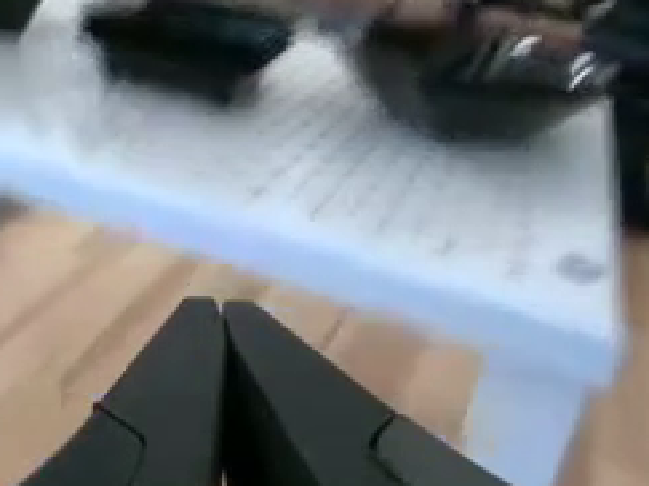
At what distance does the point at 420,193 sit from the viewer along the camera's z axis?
0.243 metres

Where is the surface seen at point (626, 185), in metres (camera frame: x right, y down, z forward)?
(0.229, -0.046, 0.729)

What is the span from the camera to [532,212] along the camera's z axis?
0.246 m

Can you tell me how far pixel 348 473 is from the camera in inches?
2.63

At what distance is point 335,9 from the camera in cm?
171.8

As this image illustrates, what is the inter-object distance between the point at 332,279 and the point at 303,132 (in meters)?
0.087

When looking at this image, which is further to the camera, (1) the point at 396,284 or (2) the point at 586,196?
(2) the point at 586,196

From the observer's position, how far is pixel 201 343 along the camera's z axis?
0.298 feet

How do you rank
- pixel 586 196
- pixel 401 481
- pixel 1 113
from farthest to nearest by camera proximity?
pixel 586 196
pixel 1 113
pixel 401 481

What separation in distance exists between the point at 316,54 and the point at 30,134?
0.609 ft

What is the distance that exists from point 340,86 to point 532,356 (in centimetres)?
16.9

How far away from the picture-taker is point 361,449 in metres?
0.071

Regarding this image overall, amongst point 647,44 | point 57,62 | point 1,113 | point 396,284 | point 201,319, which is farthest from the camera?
point 647,44

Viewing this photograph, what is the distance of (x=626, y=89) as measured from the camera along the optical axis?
0.710m

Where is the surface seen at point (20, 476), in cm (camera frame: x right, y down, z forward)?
(-11.7, 9.0, 32.1)

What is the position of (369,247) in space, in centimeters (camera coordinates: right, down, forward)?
(0.9, 0.1, 20.4)

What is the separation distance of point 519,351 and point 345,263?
0.040 metres

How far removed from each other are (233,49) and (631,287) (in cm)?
41.9

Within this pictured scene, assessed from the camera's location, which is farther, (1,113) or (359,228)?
(1,113)

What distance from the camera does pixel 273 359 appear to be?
89 millimetres

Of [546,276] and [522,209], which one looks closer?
[546,276]

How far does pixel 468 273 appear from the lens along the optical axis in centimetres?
20.2

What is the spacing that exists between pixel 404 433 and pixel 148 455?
0.070 ft
